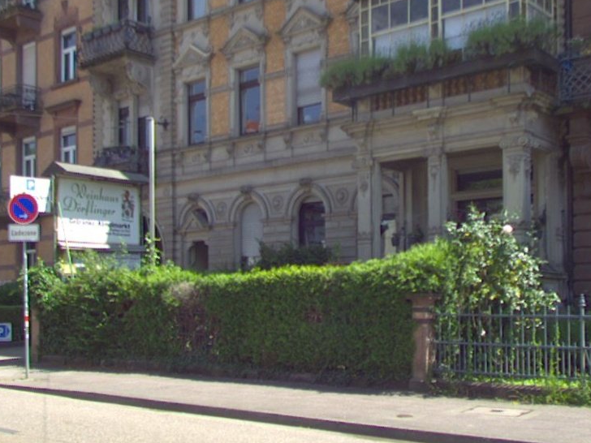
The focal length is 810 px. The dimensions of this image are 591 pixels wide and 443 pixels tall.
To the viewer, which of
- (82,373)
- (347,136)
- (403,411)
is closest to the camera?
(403,411)

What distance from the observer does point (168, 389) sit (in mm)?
12799

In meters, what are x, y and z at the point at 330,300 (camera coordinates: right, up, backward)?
(0.57, -1.28, -13.35)

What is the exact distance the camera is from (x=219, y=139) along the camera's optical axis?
78.0 feet

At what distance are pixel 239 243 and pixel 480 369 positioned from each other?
1201cm

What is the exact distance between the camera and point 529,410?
32.7 feet

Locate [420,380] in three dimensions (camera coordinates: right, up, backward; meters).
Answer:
(1.87, -2.34, -12.09)

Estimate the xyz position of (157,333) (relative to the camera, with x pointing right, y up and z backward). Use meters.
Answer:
(-2.82, -2.20, -16.24)

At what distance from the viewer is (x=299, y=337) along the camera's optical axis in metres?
13.7

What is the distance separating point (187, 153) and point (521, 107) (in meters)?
11.9

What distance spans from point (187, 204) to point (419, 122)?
9.61m

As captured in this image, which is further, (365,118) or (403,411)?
(365,118)

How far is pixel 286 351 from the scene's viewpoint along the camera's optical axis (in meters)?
13.9

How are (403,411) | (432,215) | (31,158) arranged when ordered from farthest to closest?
(31,158)
(432,215)
(403,411)

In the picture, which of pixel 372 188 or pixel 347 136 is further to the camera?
pixel 347 136

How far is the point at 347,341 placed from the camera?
13.1 meters

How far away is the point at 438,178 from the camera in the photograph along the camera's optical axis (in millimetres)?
16919

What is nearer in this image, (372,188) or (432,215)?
(372,188)

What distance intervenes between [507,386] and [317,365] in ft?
11.4

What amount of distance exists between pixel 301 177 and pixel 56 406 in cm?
1146

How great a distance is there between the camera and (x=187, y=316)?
1581cm

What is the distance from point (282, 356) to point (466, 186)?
272 inches

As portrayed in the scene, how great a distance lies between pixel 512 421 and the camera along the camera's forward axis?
9160mm
